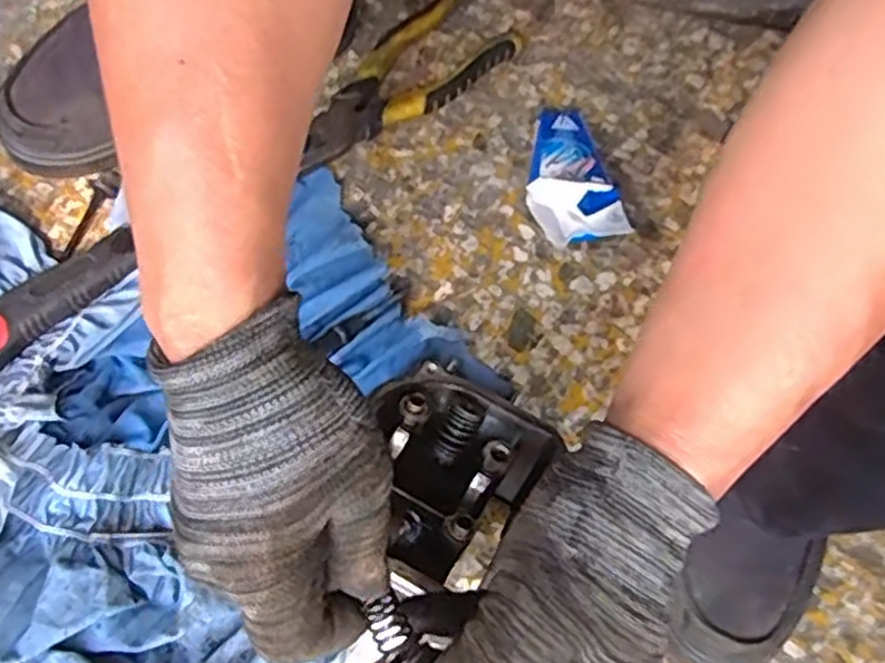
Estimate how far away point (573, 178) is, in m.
0.55
